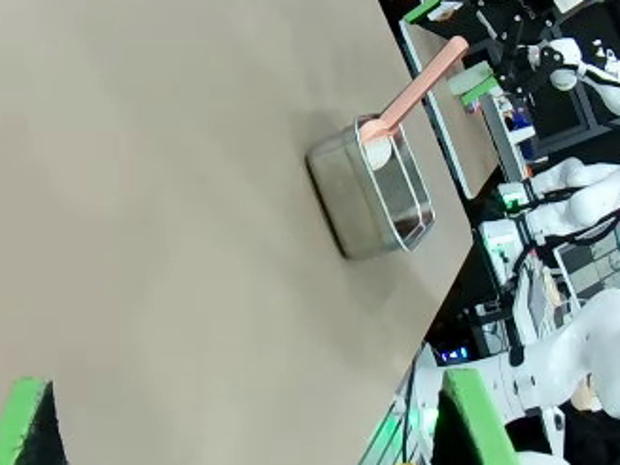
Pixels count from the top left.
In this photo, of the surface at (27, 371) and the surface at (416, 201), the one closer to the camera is the surface at (27, 371).
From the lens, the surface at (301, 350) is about 48.2 cm away.
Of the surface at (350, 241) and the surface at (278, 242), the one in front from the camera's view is the surface at (278, 242).
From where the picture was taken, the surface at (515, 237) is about 220.8 cm away.
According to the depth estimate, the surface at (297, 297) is 50.1 cm from the camera.
